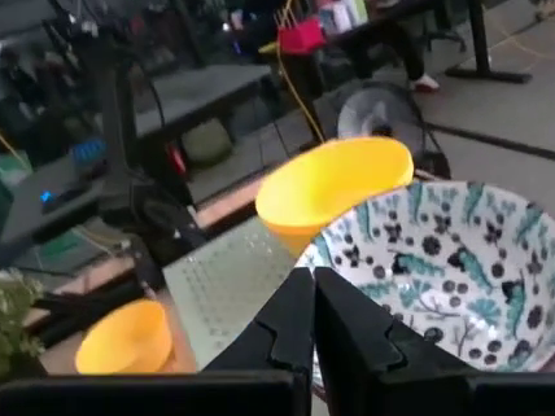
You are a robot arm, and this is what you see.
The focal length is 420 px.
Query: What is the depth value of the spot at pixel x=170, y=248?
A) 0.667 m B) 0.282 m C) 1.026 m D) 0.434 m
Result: A
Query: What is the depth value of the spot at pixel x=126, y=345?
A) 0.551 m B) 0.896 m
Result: A
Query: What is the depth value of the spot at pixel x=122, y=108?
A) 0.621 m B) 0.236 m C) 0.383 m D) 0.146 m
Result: A
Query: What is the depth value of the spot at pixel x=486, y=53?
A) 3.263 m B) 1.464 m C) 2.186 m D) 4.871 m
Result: A
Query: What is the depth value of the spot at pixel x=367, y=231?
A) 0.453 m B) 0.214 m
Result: B
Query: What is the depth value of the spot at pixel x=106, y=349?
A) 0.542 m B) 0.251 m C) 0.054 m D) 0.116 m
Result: A
